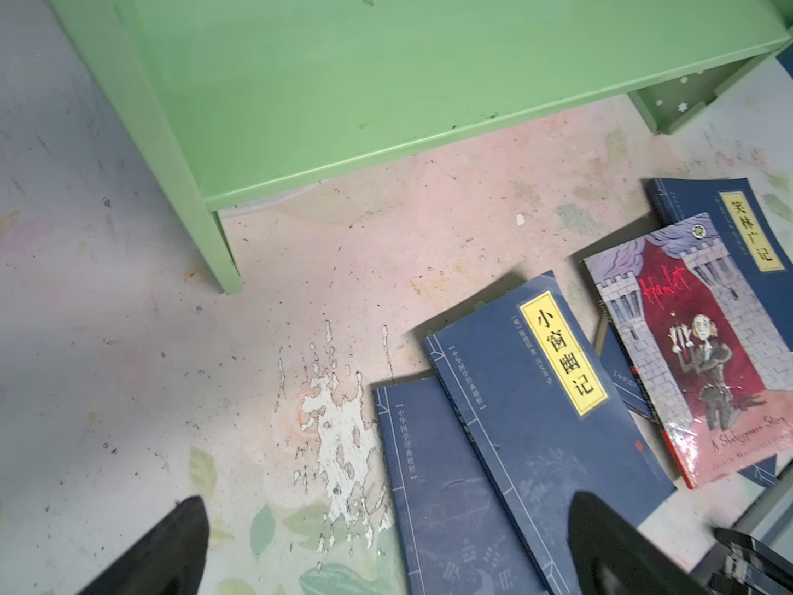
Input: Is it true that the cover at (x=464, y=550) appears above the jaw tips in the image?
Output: No
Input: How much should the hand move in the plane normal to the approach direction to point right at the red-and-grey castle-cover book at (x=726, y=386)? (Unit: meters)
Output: 0.301 m right, 0.121 m down
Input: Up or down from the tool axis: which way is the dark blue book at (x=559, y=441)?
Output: Down
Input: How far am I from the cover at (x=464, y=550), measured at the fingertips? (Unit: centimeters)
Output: 19.7 cm
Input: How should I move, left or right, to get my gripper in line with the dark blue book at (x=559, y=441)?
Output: Right
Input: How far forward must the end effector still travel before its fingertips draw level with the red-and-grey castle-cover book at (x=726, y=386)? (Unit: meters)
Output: 0.190 m
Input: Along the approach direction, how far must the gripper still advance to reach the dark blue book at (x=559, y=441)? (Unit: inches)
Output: 5.6 in
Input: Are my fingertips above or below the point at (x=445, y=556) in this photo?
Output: Above
